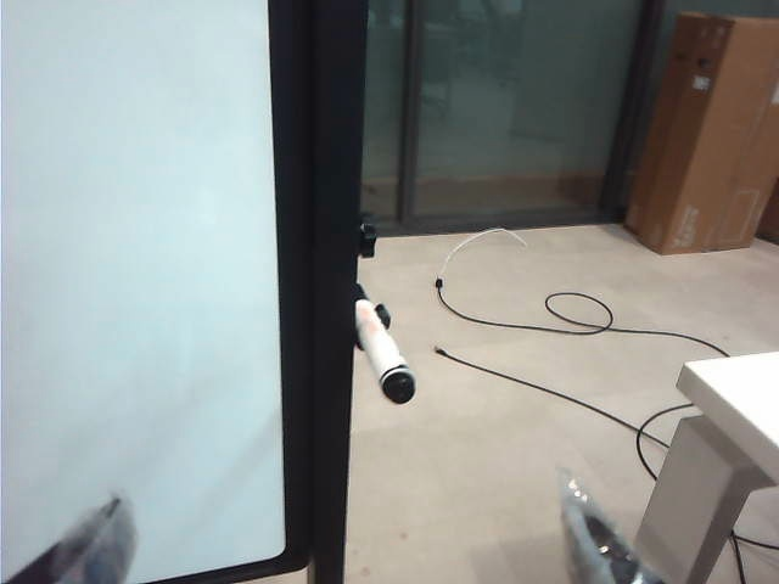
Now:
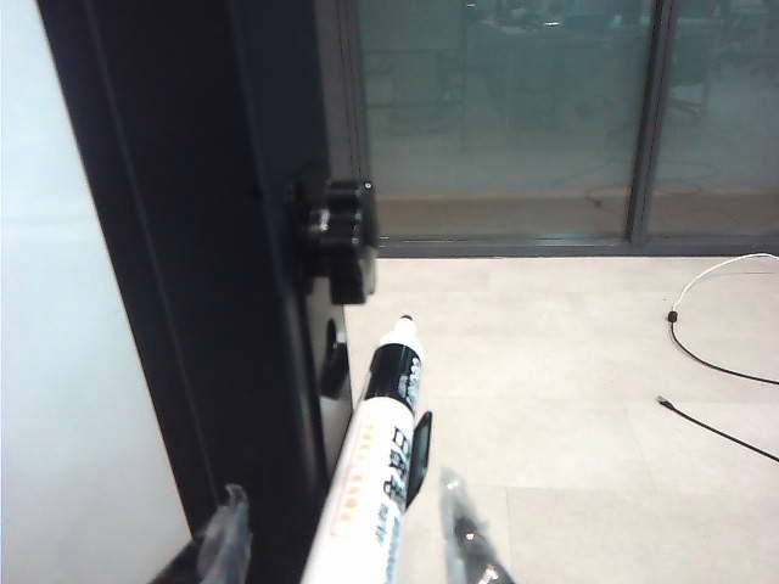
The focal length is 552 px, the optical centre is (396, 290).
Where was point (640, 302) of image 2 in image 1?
[414, 273]
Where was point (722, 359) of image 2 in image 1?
[476, 313]
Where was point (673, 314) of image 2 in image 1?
[439, 281]
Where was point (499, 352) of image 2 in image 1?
hidden
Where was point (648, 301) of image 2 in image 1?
[419, 272]
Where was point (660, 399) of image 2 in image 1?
[436, 349]
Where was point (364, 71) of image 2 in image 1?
hidden
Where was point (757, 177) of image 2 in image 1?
[490, 167]
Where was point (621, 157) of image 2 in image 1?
[389, 150]
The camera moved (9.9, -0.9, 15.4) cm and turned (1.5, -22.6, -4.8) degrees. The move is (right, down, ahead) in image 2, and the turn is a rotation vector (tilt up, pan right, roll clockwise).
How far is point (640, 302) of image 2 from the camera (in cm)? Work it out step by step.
In image 1: (414, 273)
Lens distortion: small
Without the rotation = (414, 273) rotated by (-1.5, 22.6, 4.8) degrees = (648, 298)
Parallax in x = 648 - 640 = 8 px, too small to triangulate
Estimated depth ≈ 188.2 cm
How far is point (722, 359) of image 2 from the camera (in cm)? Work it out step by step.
In image 1: (476, 313)
Lens distortion: small
Without the rotation = (476, 313) rotated by (-1.5, 22.6, 4.8) degrees = (722, 350)
Parallax in y = 350 - 359 = -9 px, too small to triangulate
Estimated depth ≈ 156.3 cm
